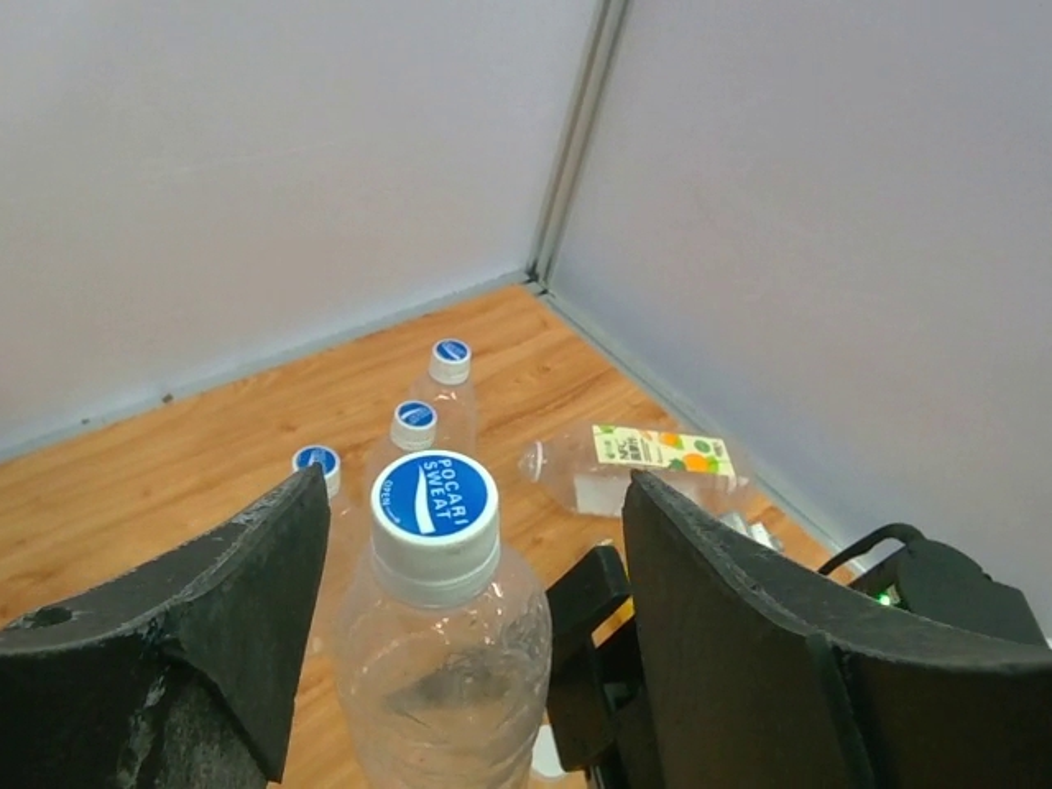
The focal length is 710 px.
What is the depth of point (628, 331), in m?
0.980
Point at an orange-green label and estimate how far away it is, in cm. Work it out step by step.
Position in the image: (636, 447)
Edge pixels: (593, 442), (731, 458)
Span in the image = sqrt((731 - 593)^2 + (458 - 442)^2) = 139 px
Physical span ≈ 13.9 cm
Depth = focal length * physical span / span in the image = 710 * 13.9 / 139 = 71.0 cm
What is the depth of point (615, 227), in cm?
93.2
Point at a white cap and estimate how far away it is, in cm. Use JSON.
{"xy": [447, 370], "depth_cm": 54.1}
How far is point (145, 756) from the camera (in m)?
0.066
